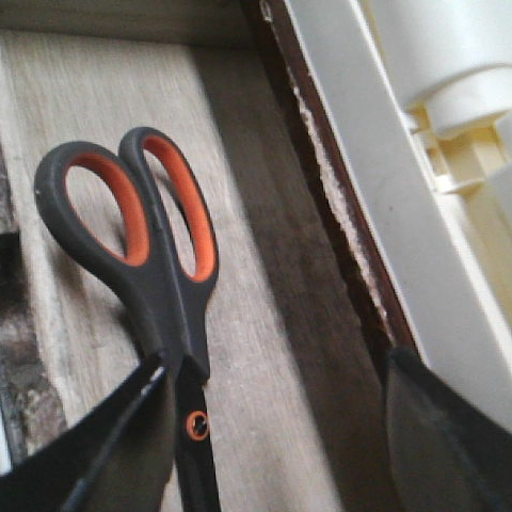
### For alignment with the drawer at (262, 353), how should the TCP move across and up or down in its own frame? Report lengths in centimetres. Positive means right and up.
-1.0, -5.3

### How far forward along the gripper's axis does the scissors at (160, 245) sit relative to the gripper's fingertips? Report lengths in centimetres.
8.7

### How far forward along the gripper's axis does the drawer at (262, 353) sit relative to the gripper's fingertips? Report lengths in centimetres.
9.8

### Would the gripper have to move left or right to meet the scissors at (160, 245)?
left

